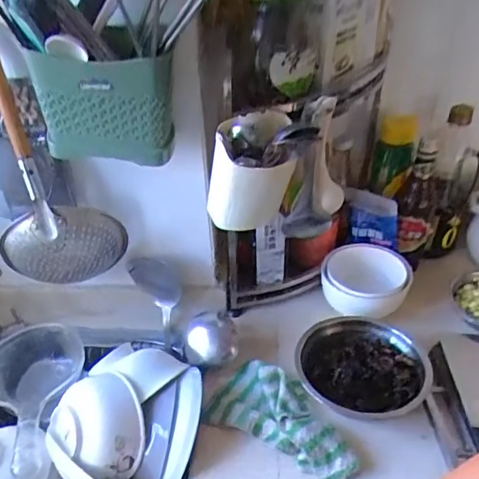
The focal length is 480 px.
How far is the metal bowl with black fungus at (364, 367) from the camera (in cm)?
67.3
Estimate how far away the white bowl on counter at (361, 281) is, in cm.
77.6
